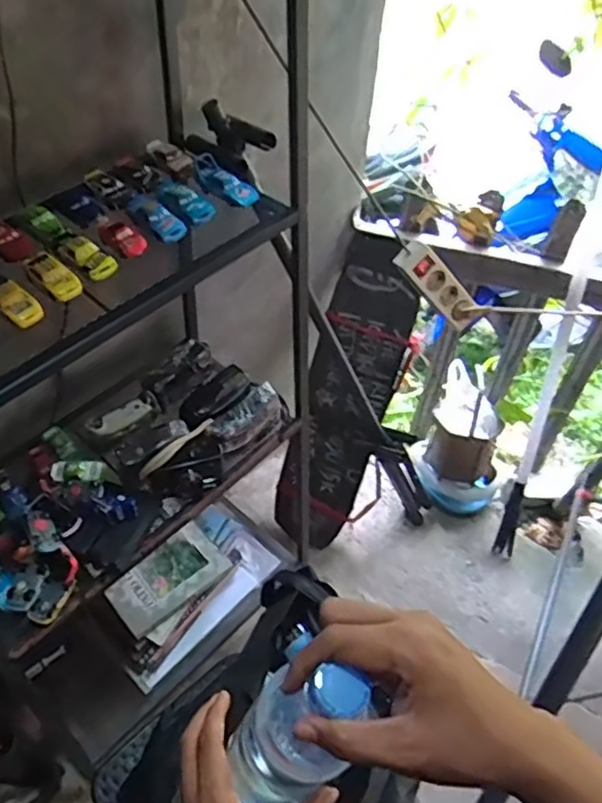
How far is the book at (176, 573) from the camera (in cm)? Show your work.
Edges: (119, 618), (214, 544)
True size ≈ 24.1 cm
Apparent size = √((214 - 119)² + (618 - 544)²) = 120 px
Focal length ≈ 640 px
Distance = focal length · true size / apparent size = 640 · 24.1 / 120 = 128.5 cm
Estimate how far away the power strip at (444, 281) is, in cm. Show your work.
Edges: (404, 245), (473, 322)
True size ≈ 17.9 cm
Apparent size = √((473 - 404)² + (322 - 245)²) = 103 px
Distance = focal length · true size / apparent size = 640 · 17.9 / 103 = 111.2 cm
